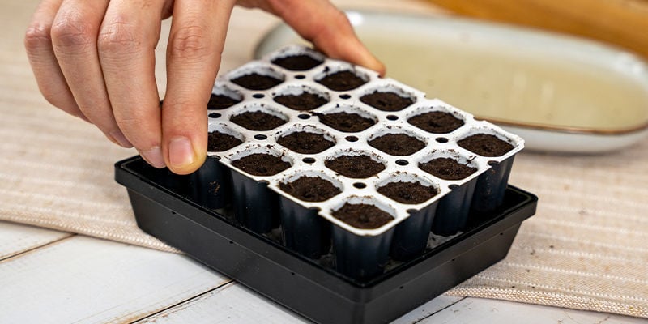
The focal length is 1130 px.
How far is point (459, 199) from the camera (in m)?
0.44
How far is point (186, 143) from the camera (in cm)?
42.8
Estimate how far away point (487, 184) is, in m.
0.45
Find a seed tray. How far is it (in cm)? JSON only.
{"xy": [304, 160], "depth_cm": 44.2}
